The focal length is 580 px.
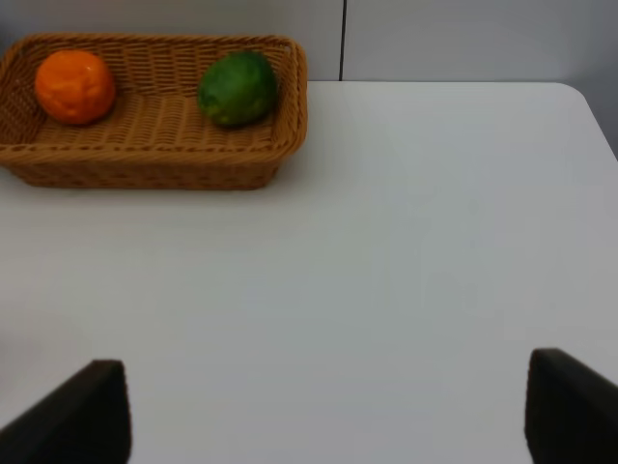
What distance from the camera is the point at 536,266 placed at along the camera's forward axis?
19.12 inches

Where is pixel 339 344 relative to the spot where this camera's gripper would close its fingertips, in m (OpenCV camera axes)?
(0.018, 0.050, 0.312)

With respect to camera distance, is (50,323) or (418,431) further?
(50,323)

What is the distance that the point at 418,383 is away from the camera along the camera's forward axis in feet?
1.35

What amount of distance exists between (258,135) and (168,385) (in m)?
0.27

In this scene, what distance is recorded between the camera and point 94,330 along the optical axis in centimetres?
44.1

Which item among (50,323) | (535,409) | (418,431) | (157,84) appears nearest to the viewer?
(535,409)

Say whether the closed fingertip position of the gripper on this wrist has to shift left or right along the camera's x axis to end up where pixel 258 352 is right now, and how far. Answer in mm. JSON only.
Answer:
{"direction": "left", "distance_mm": 41}

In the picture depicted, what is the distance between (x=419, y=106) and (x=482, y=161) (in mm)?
108

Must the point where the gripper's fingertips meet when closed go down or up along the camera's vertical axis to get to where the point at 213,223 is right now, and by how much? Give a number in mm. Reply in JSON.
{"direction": "up", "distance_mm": 41}

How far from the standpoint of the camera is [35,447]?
8.8 centimetres

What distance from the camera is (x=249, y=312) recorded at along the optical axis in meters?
0.45

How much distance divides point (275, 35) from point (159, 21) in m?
0.13

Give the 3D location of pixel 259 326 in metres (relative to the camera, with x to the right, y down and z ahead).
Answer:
(-0.037, 0.069, 0.444)

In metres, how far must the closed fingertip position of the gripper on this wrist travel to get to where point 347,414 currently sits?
0.29

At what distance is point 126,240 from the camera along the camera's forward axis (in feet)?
1.66

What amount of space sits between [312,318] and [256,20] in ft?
1.16

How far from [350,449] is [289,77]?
37.1 cm

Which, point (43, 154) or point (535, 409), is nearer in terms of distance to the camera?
point (535, 409)

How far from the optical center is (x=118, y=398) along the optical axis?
0.397 feet

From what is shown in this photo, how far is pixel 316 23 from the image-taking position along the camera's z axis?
0.64 metres

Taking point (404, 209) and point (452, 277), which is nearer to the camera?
point (452, 277)

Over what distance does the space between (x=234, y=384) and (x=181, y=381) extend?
38 mm

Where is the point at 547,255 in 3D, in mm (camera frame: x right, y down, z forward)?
(201, 17, 493)

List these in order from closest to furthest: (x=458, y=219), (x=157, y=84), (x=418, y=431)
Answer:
1. (x=418, y=431)
2. (x=458, y=219)
3. (x=157, y=84)

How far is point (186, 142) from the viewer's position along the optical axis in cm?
57.9

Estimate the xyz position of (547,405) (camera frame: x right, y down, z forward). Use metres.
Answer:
(0.047, 0.033, 0.115)
